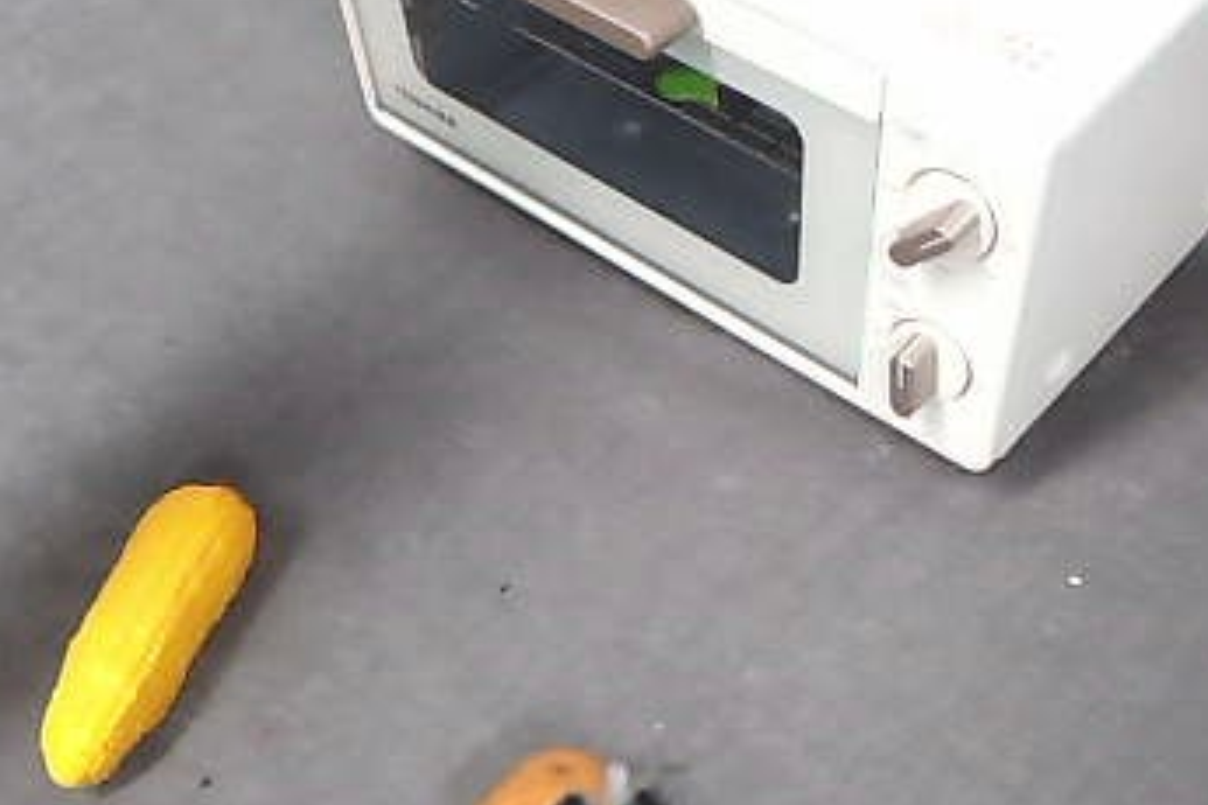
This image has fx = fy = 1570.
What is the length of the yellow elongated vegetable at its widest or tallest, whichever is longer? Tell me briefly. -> Physically, the yellow elongated vegetable is about 5.2 in in length.
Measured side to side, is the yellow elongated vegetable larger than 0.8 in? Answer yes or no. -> Yes
